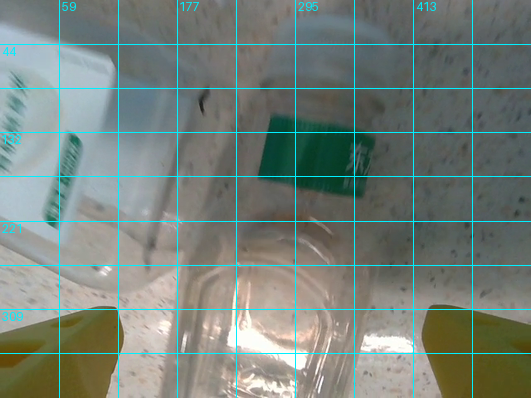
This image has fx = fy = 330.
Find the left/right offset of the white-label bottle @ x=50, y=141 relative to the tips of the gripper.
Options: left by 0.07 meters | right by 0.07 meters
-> left by 0.07 meters
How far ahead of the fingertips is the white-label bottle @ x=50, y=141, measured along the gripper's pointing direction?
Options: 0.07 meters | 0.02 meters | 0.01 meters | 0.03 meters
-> 0.03 meters
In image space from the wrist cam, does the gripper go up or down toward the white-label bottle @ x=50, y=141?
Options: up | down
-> up
